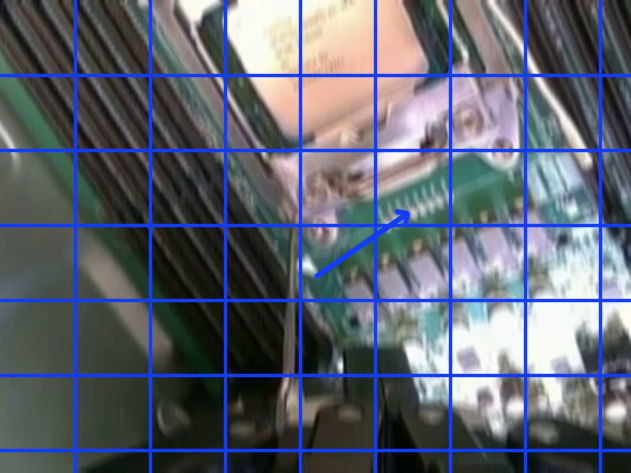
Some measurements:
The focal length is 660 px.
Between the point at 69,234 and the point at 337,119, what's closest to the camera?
The point at 337,119.
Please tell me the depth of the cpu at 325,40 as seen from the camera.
160 mm.
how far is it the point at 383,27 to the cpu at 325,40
15 mm.
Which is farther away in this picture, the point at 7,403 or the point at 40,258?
The point at 40,258.
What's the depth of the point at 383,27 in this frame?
157 mm.
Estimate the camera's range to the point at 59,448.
166 mm.
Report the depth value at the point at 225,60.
173 mm.
